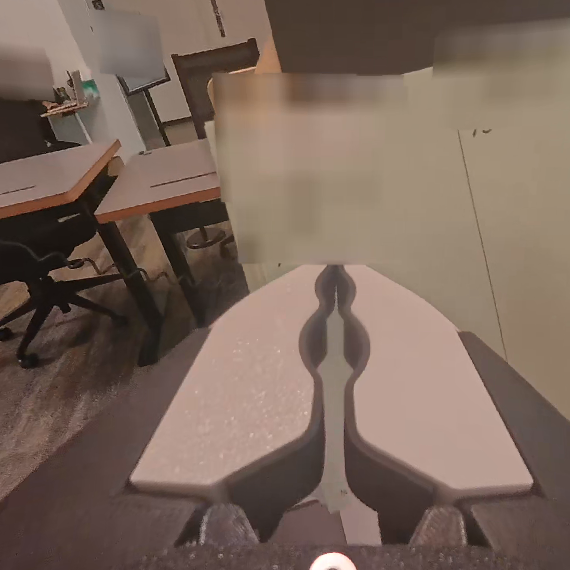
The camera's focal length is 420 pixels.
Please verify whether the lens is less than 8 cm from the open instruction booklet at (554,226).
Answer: Nope.
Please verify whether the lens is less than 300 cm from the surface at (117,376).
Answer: Yep.
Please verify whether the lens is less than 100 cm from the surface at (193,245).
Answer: Nope.
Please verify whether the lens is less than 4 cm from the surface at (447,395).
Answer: Nope.
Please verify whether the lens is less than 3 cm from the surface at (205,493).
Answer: Nope.
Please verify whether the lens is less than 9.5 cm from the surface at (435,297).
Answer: Nope.
